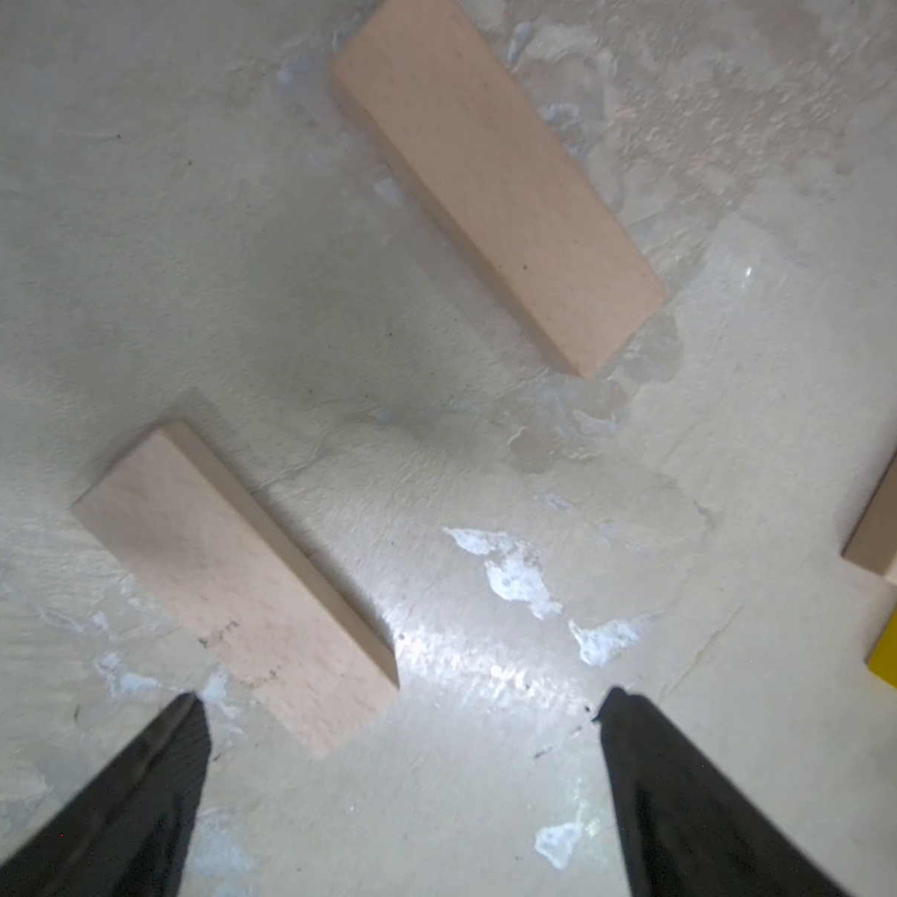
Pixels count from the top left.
Query: How long is the loose wooden bar at (x=233, y=590)?
Result: 8.9cm
Query: At what distance from the camera does the loose wooden bar at (x=233, y=590) appear?
Result: 12.6cm
